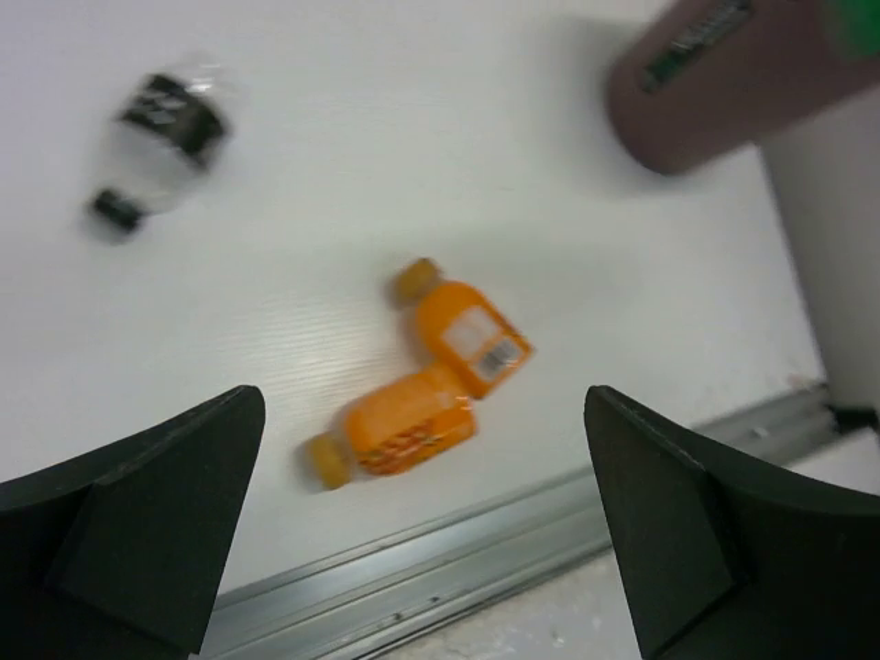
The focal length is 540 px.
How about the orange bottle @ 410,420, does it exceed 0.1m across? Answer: nope
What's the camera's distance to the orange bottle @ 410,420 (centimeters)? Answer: 36.7
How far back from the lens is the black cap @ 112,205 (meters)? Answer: 0.342
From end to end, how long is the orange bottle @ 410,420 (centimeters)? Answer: 11.5
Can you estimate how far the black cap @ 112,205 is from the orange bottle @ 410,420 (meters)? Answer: 0.238
